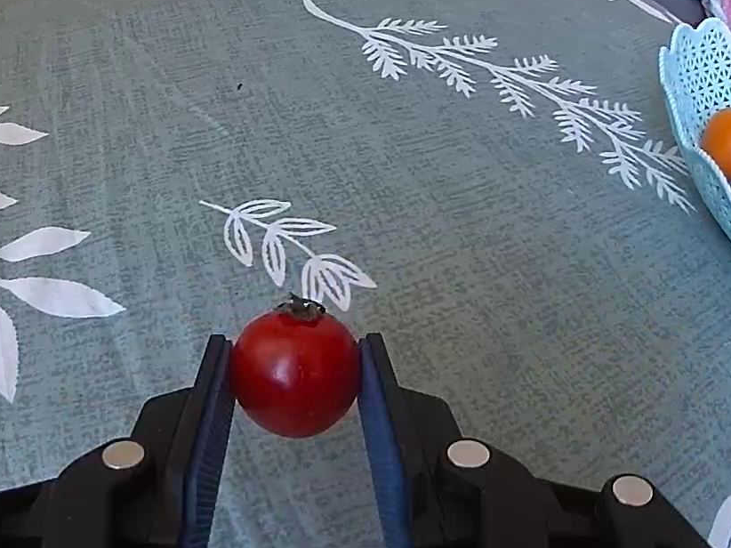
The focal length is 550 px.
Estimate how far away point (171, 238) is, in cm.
20.7
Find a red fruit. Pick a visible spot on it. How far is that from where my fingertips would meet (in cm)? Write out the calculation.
Where the fingertips would meet: at (293, 353), depth ≈ 13.1 cm
Red fruit: at (294, 378), depth ≈ 10.7 cm
Ahead = object depth − fingertip depth = 10.7 − 13.1 = -2.4 cm
Right of the fingertips ≈ 0.0 cm
Down from the fingertips ≈ -0.1 cm
Straight-line distance = √(ahead² + right² + down²) = √((-2.4)² + 0.0² + (-0.1)²) = 2.4 cm
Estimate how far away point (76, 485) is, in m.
0.069
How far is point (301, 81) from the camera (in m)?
0.283
